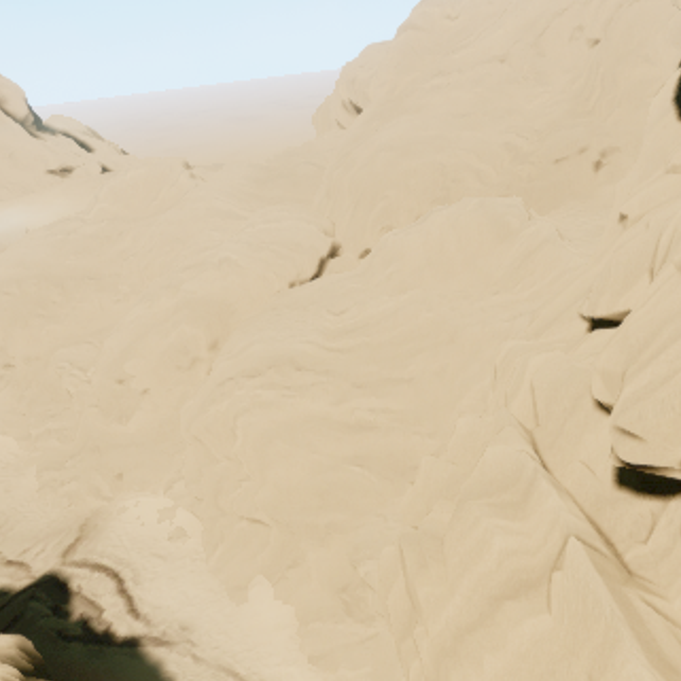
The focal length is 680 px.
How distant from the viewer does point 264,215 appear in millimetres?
40163

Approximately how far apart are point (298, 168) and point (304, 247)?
42.1 ft

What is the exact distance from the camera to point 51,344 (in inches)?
1806

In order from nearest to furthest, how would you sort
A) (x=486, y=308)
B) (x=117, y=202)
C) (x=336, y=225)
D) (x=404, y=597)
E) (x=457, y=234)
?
(x=404, y=597) → (x=486, y=308) → (x=457, y=234) → (x=336, y=225) → (x=117, y=202)

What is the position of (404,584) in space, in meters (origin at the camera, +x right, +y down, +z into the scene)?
(1.07, 3.89, 11.75)

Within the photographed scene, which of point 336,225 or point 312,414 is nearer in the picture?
point 312,414

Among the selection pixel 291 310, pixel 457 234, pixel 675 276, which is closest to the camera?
pixel 675 276

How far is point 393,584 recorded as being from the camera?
40.4ft

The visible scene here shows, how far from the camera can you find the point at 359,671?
26.5m

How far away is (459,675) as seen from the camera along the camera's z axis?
9.49 meters

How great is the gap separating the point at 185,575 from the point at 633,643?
30.0 meters

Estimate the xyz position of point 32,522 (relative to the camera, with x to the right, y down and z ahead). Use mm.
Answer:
(-16654, 9541, 39559)

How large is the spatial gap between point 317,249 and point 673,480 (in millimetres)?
30133

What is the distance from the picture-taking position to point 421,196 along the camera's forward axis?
121 feet

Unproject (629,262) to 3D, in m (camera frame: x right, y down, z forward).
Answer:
(4.81, -1.35, 11.00)

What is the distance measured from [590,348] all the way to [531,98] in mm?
31031

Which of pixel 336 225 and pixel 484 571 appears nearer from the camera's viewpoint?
pixel 484 571

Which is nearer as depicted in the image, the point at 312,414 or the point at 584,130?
the point at 312,414

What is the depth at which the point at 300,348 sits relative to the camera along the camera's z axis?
101 feet

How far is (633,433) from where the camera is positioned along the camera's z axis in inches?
304

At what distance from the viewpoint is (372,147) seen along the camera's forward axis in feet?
126

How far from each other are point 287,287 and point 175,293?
6.64m

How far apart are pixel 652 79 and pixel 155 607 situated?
1380 inches
